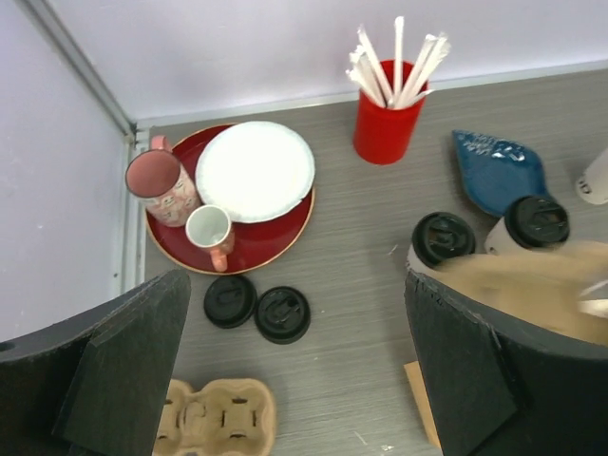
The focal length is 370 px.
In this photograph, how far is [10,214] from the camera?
44.5 centimetres

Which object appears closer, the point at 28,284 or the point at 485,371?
the point at 485,371

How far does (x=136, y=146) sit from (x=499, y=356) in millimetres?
812

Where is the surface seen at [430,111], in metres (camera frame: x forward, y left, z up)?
(0.746, -0.253, 0.238)

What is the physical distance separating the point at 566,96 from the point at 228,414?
0.862 metres

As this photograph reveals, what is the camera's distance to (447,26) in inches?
26.43

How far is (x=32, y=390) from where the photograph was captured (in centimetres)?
6.0

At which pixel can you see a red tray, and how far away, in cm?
(275, 238), 64.4 cm

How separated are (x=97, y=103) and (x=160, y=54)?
0.505ft

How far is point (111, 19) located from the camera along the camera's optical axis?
0.581 meters

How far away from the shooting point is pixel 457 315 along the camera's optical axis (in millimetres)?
95

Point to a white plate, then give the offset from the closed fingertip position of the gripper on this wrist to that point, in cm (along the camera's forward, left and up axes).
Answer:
[255,171], offset (52.5, 8.6, 12.4)

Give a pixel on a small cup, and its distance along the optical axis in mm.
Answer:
[210,228], 584 mm

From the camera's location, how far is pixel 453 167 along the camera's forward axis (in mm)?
694

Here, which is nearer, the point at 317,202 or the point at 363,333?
the point at 363,333

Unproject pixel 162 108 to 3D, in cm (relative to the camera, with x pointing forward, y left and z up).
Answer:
(76.5, 29.3, 25.0)

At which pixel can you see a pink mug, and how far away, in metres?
[157,185], 0.561 metres

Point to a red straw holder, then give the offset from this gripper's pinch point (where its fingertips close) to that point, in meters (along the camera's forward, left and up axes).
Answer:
(385, 123), offset (0.447, -0.132, 0.188)

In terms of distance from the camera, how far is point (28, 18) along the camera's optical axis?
523mm

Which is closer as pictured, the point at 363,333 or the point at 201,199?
the point at 363,333

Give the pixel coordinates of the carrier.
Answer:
[532, 280]

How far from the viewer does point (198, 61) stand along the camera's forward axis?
2.207 feet

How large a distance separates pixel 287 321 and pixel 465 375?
488 millimetres
